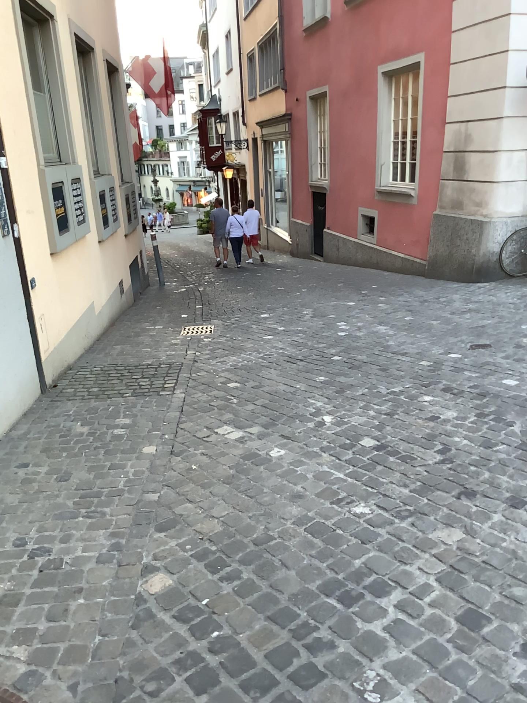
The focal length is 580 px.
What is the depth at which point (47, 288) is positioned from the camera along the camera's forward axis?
16.1 feet

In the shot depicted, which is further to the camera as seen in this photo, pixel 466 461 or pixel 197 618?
pixel 466 461

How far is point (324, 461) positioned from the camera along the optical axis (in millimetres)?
3090

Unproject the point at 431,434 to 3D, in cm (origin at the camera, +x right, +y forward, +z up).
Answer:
(97, 334, -52)

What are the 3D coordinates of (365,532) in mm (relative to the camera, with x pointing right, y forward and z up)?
(420, 2381, -772)

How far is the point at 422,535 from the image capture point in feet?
7.66

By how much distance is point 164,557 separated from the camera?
2316 mm

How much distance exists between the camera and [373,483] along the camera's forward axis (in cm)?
281

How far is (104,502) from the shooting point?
9.12ft

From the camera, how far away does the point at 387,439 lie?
3314 millimetres

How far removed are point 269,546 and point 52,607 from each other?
2.72ft

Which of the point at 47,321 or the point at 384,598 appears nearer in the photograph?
the point at 384,598

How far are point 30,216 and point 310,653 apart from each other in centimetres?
392

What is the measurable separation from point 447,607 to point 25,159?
417cm

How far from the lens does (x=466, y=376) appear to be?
4230 millimetres

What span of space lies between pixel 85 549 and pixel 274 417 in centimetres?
164

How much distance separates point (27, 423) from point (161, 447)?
1.11 metres

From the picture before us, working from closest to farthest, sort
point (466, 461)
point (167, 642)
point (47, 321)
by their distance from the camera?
point (167, 642) < point (466, 461) < point (47, 321)

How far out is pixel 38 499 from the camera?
284cm

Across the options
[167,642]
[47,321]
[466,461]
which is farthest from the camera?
[47,321]

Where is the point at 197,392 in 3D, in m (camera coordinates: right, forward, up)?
(-0.48, 4.36, -0.37)

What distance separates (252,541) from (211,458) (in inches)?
35.1
